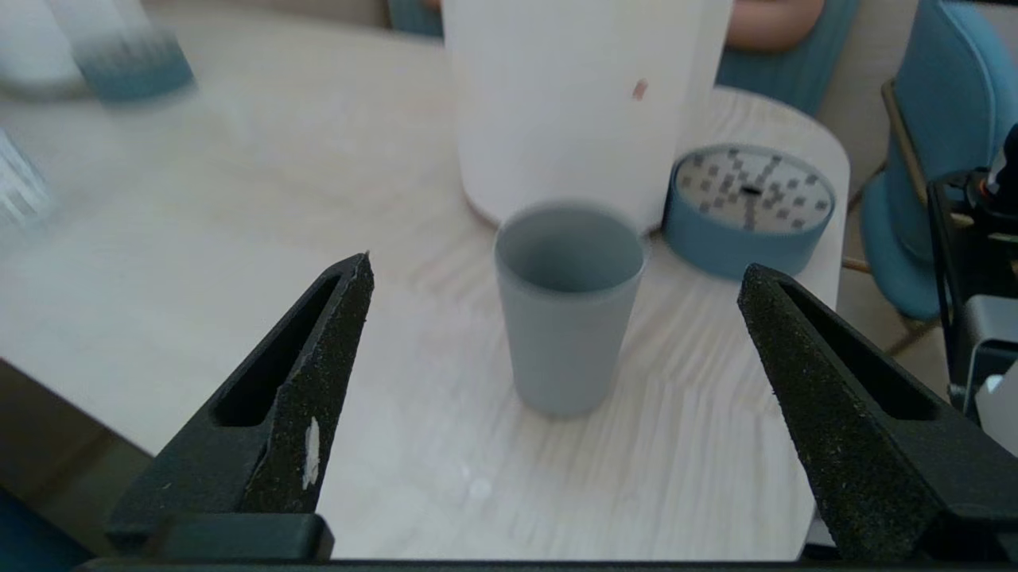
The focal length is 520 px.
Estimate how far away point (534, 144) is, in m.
0.383
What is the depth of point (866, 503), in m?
0.082
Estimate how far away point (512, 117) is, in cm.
37.7
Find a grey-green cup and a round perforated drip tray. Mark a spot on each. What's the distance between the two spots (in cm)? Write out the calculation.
Grey-green cup: pixel (567, 305), depth ≈ 24.7 cm
Round perforated drip tray: pixel (747, 208), depth ≈ 40.0 cm
Offset in the image plane ≈ 17.2 cm
Depth offset = 40.0 − 24.7 = 15.3 cm
Distance = √(offset in the image plane² + depth offset²) = √(17.2² + 15.3²) = 23.0 cm
